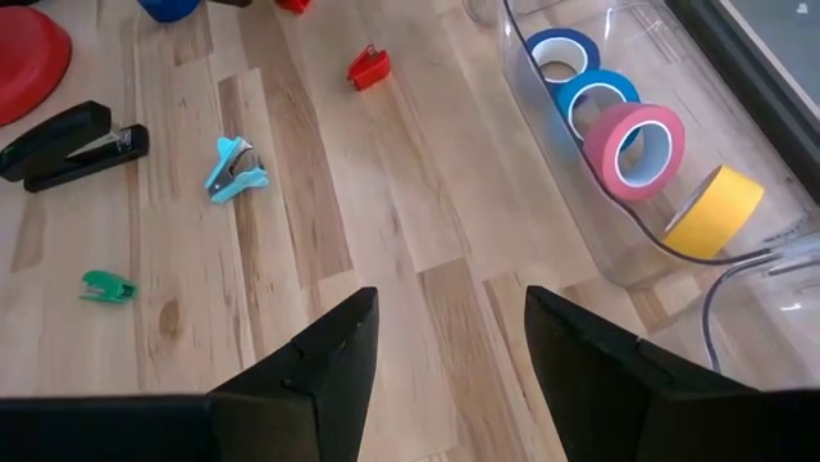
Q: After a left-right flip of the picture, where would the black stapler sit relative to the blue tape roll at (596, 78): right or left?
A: right
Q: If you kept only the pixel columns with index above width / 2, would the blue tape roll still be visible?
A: yes
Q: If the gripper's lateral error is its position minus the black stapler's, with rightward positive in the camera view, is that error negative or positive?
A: positive
